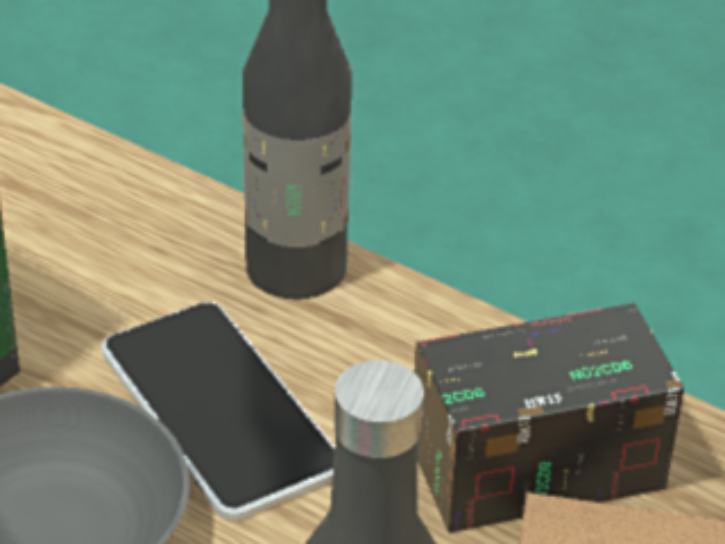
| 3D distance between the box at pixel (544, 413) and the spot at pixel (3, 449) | 0.283 meters |
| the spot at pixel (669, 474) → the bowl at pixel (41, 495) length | 0.330 meters |
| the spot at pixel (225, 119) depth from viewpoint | 2.887 meters |
